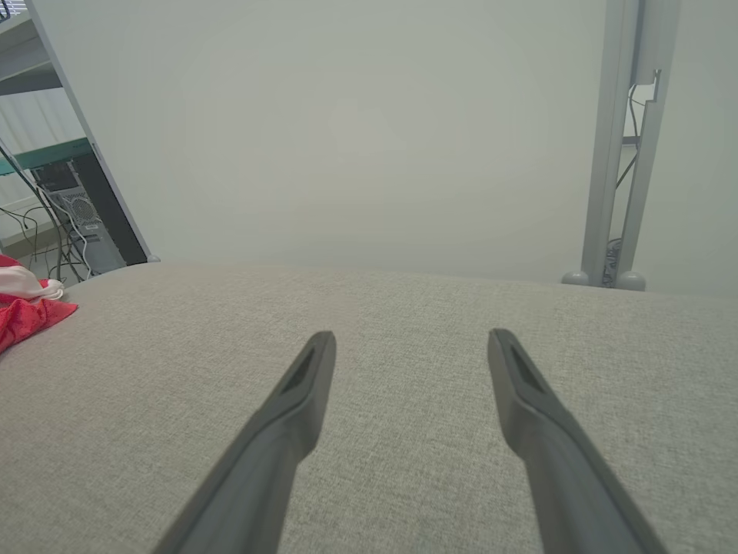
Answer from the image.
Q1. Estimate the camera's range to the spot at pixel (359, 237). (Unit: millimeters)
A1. 702

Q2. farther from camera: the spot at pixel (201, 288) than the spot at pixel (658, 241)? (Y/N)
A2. N

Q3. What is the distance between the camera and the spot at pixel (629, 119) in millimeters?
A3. 454

